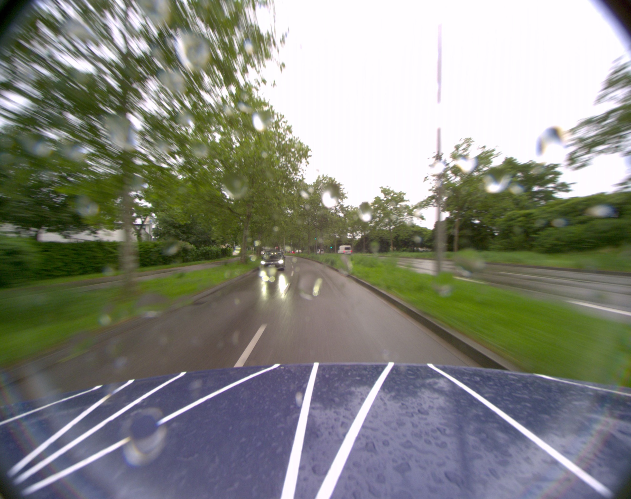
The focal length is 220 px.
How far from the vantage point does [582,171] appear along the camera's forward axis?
10.1m

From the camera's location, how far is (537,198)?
3062 cm

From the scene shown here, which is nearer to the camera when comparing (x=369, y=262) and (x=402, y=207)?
(x=369, y=262)

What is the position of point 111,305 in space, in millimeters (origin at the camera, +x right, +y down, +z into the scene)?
(-6127, 1580, 6608)

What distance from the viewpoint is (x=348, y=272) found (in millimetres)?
12396

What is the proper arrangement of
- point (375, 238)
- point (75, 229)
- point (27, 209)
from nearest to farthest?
point (27, 209), point (75, 229), point (375, 238)

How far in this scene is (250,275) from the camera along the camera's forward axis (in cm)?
1554

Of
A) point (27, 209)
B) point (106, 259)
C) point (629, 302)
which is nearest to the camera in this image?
point (629, 302)

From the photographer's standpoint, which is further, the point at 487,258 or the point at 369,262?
the point at 487,258

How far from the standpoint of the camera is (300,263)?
2593cm

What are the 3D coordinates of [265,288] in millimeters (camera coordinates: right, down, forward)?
(-2280, 1654, 9931)

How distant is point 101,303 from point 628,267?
19472 mm

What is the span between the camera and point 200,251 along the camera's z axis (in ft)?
109

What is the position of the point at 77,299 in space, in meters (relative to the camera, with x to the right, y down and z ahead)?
(-6.13, 1.21, 5.67)

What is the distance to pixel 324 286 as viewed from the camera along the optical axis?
9877mm

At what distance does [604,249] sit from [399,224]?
82.6ft

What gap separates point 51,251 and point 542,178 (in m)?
47.5

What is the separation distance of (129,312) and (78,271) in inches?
564

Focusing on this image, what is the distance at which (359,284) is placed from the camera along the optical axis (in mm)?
9281

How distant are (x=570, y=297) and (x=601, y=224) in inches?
733

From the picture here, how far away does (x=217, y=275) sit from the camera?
1324 cm

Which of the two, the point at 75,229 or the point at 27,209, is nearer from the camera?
the point at 27,209

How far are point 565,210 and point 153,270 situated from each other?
37.2m
